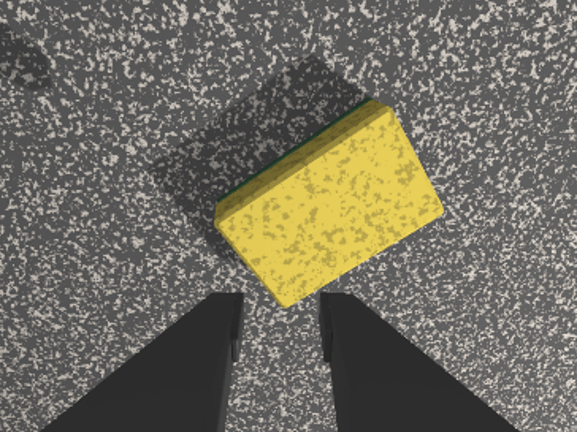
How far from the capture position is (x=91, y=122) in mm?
190

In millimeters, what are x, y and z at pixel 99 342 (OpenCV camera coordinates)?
(-105, 70, 233)

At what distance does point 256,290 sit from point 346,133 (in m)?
0.100

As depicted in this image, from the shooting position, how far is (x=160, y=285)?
223 mm

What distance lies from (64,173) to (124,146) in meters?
0.031

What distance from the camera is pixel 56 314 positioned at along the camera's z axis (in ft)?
0.733

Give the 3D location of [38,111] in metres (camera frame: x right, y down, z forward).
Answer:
(-0.107, -0.044, 0.186)

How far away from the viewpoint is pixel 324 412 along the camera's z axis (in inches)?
10.65

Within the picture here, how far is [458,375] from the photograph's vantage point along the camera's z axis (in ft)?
0.886

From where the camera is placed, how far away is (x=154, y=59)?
0.600ft

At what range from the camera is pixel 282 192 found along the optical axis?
18.1 cm

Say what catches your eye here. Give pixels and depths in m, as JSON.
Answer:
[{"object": "sponge", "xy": [328, 203], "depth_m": 0.185}]

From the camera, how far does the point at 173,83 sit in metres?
0.187

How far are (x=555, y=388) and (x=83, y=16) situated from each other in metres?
0.340
